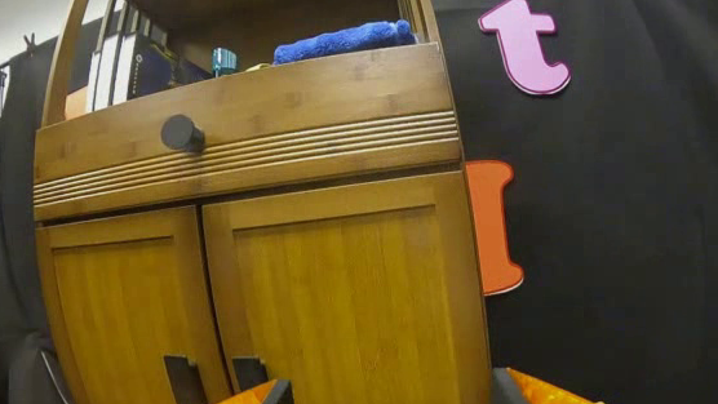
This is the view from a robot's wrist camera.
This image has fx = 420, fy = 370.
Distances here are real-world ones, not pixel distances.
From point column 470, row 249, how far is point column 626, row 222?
68.1 centimeters
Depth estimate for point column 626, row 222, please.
83.9 centimeters
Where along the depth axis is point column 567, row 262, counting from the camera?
86.1 centimeters
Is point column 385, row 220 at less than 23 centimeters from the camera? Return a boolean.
false
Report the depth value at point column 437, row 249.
40.9 centimeters
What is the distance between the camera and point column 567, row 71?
88.8 centimeters
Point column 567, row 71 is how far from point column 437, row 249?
77.5 centimeters
